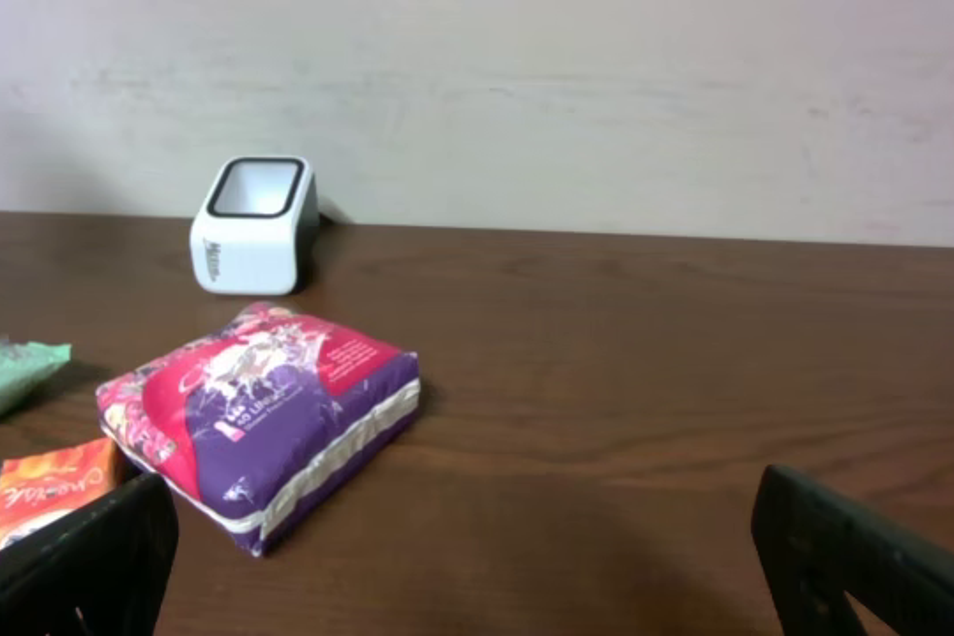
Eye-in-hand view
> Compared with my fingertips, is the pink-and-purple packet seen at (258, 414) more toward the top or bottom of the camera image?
The pink-and-purple packet seen at (258, 414) is closer to the top edge than the fingertips.
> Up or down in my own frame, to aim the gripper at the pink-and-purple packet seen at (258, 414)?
Shift down.
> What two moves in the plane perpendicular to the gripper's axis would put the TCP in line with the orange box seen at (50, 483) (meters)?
Move 0.195 m left and 0.114 m down.
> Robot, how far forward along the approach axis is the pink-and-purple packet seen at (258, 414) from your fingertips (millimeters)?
About 154 mm along the axis.
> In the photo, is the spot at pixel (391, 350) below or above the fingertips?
The spot at pixel (391, 350) appears above the fingertips in the photo.
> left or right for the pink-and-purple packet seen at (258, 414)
From what I can see, left.
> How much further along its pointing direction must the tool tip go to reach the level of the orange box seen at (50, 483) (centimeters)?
It's 14.0 cm.
